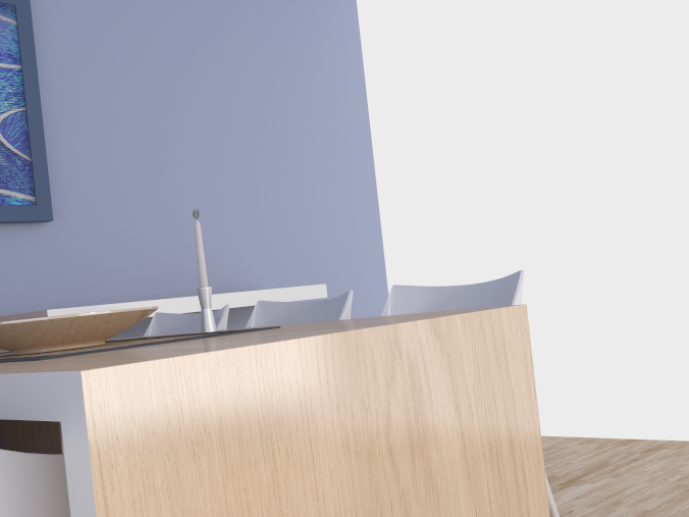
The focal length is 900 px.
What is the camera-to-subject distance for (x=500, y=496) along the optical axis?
5.74ft

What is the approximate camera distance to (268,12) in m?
4.60

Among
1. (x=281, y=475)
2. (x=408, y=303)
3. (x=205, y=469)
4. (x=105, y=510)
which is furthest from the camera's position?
(x=408, y=303)

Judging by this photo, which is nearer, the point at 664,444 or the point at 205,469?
the point at 205,469

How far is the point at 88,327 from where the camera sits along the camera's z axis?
2138 millimetres

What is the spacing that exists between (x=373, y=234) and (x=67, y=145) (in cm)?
178

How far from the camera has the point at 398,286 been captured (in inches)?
97.1

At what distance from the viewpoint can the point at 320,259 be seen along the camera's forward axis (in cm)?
467

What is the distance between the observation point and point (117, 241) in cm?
388

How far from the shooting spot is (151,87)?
4.07 m

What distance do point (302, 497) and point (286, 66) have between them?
3.51 m

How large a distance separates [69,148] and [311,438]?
2679 millimetres

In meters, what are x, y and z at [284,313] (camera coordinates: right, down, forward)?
(-0.19, 0.17, 2.85)

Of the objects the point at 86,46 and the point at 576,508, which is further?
the point at 86,46

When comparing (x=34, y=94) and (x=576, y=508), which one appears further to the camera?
(x=34, y=94)

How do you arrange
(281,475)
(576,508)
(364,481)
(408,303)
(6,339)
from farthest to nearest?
(576,508)
(408,303)
(6,339)
(364,481)
(281,475)

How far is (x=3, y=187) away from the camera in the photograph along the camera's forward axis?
138 inches

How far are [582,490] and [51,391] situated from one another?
2.35m

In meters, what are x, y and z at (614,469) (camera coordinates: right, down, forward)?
(1.04, 0.81, 3.40)

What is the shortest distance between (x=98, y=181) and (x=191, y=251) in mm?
523

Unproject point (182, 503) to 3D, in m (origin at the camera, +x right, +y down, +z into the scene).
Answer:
(-0.22, 0.34, 1.26)

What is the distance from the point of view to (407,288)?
8.05 ft

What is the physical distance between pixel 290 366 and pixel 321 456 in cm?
16
